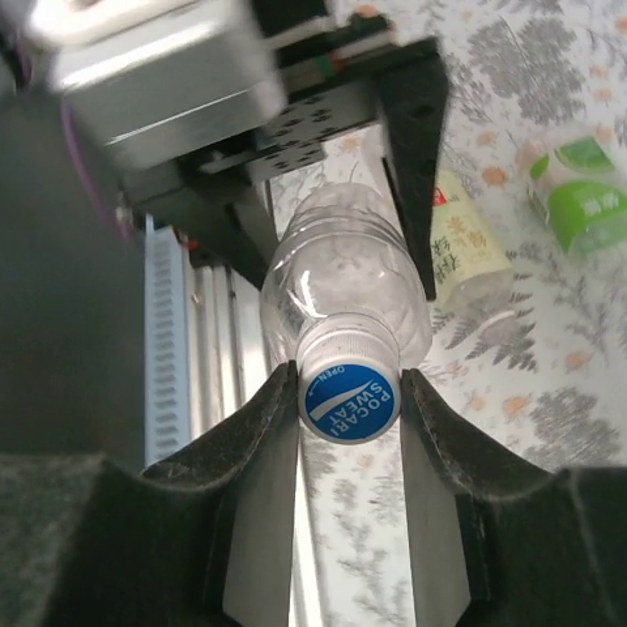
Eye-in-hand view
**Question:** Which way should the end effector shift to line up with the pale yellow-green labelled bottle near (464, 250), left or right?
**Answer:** right

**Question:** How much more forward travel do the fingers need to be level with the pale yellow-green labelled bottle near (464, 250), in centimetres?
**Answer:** ~20.1 centimetres

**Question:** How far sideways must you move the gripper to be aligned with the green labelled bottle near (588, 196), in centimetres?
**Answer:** 17.1 centimetres to the right

